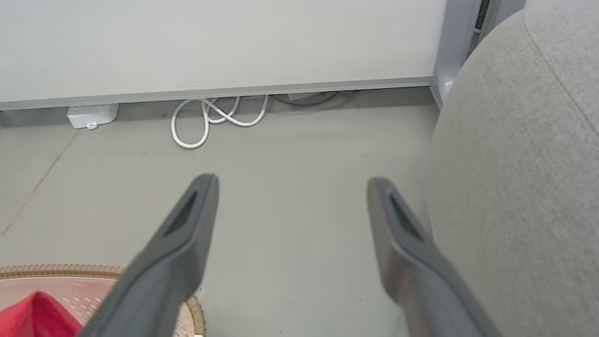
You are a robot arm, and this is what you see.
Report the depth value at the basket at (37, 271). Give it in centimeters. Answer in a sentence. Looking through the camera, the basket at (37, 271) is about 37.6 centimetres away.
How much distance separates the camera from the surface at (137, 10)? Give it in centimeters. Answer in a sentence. The surface at (137, 10) has a depth from the camera of 60.7 centimetres.
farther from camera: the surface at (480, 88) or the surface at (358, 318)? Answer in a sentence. Between the surface at (480, 88) and the surface at (358, 318), the more distant from the lens is the surface at (358, 318).
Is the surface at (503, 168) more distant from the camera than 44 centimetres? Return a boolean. False
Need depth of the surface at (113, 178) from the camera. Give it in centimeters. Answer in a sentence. The camera is separated from the surface at (113, 178) by 68.3 centimetres.
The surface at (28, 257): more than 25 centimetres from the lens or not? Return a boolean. True
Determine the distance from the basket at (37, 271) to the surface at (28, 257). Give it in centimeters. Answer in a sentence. Taking depth into account, the basket at (37, 271) and the surface at (28, 257) are 26.1 centimetres apart.
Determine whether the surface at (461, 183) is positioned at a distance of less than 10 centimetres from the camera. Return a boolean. False
